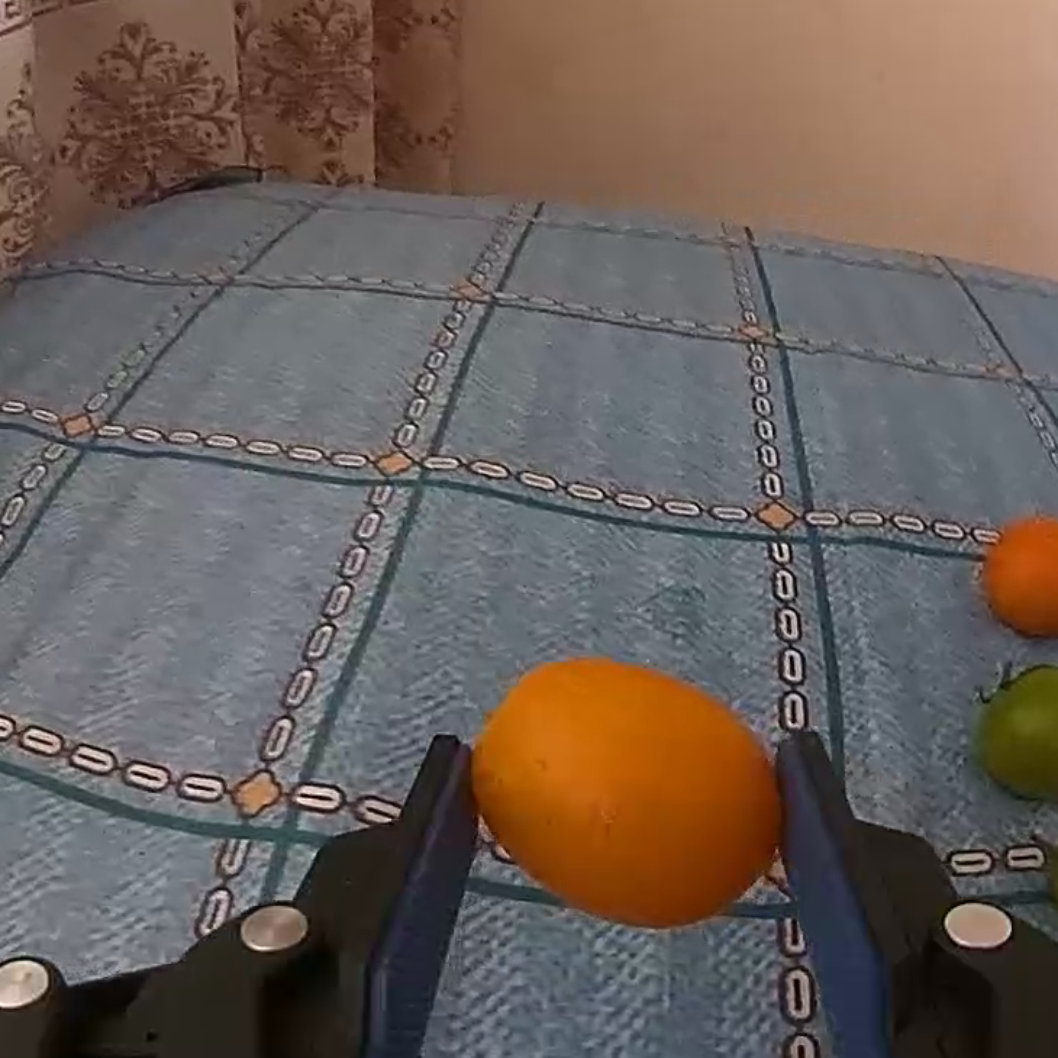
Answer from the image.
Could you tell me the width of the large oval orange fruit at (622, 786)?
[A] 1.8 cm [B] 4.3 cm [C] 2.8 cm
B
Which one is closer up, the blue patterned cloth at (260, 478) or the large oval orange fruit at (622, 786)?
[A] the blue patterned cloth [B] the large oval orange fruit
B
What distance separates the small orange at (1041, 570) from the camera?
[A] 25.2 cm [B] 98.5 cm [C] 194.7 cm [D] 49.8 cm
A
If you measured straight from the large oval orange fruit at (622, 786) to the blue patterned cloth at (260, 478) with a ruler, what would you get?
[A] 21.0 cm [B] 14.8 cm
A
